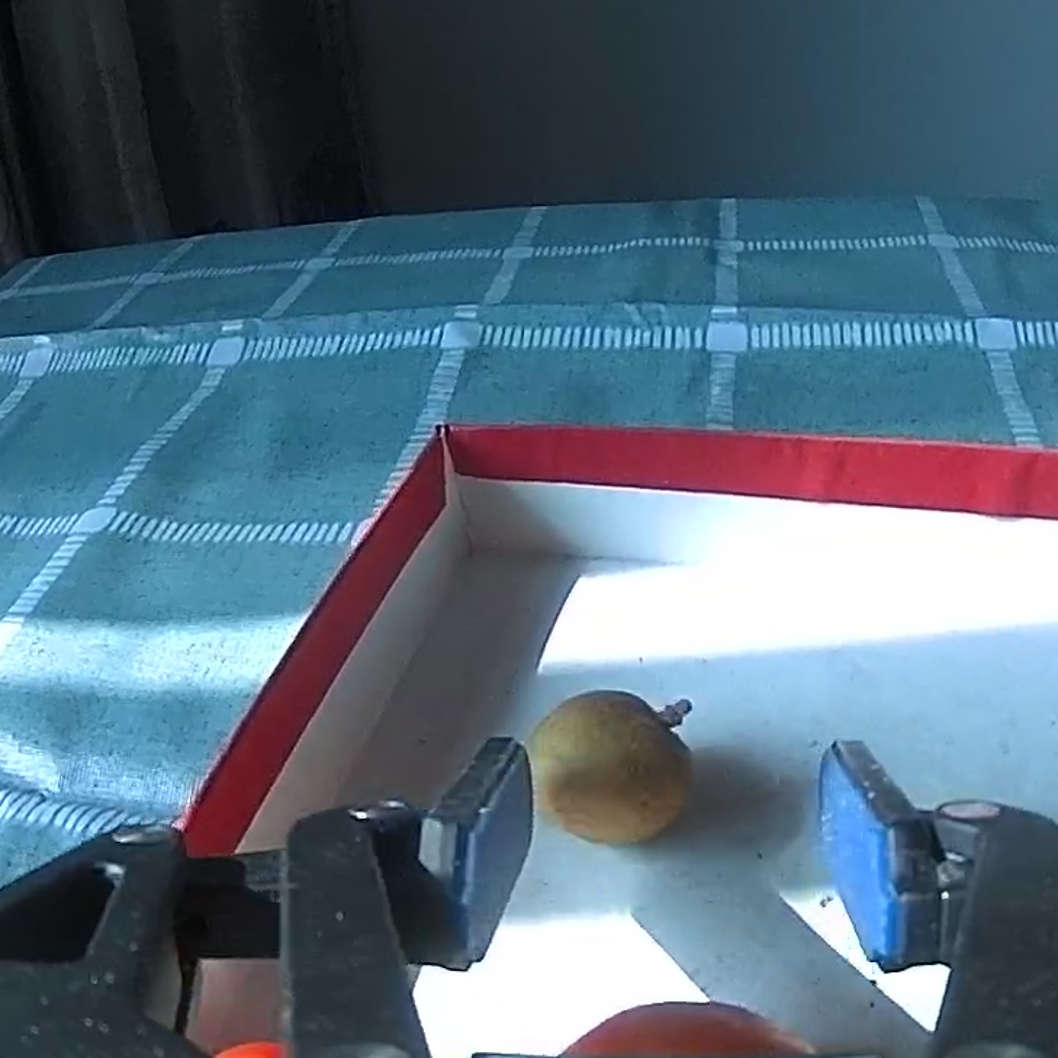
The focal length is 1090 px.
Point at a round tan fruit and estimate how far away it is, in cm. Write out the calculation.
Location: (608, 761)
Opposite edges: (610, 691), (610, 843)
Span in pixels = 843 − 691 = 152 px
True span ≈ 2.7 cm
Depth = focal length × true span ÷ span in pixels = 1090 × 2.7 ÷ 152 = 19.4 cm
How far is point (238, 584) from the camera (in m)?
0.26
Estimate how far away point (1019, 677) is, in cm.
21.9
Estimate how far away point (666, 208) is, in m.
0.49
